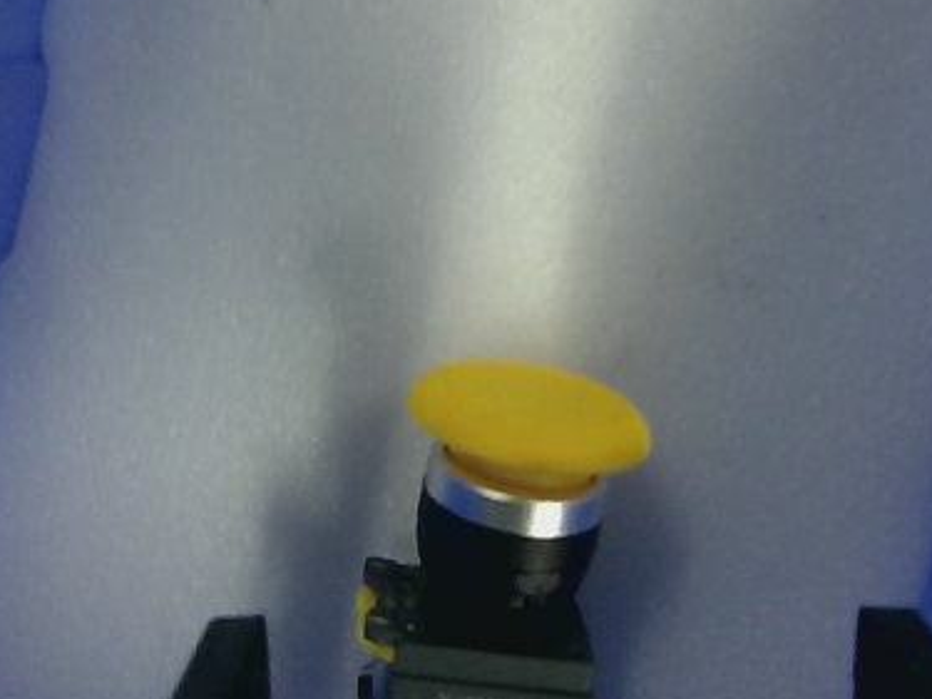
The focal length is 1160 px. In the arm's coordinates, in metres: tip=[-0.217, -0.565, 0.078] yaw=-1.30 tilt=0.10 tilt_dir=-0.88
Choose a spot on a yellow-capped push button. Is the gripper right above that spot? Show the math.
Yellow-capped push button: pixel (518, 563)
Where the gripper would land: (537, 600)
Offset right in the image ≈ -0.003 m
Offset up in the image ≈ 0.006 m
Image right, in the arm's axes = (cos(yaw), sin(yaw)) = (cos(-1.30), sin(-1.30)) = (0.267, -0.964)
Image up, in the arm's axes = (-sin(yaw), cos(yaw)) = (0.964, 0.267)
Move = offset right · image right + offset up · image up = -0.003 · (0.267, -0.964) + 0.006 · (0.964, 0.267) = (0.005, 0.004) m
New position = tip + move = (-0.217, -0.565) + (0.005, 0.004) = (-0.212, -0.561) m
Distance to move = √(0.005² + 0.004²) = 0.006 m
Lined up (within 0.02 m)? 0.006 < 0.02, so yes
